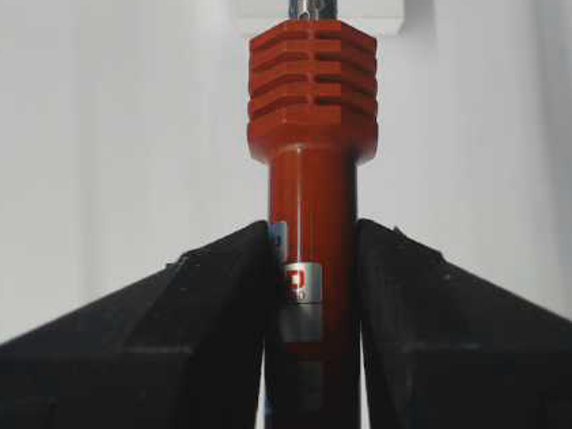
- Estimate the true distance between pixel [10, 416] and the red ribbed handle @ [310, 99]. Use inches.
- 3.6 inches
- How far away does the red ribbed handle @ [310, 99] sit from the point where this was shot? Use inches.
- 6.1 inches
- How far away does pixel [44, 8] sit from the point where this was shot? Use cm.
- 31.8 centimetres
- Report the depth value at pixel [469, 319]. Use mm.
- 94 millimetres
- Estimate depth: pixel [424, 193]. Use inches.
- 12.2 inches
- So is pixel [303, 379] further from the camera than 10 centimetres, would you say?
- Yes
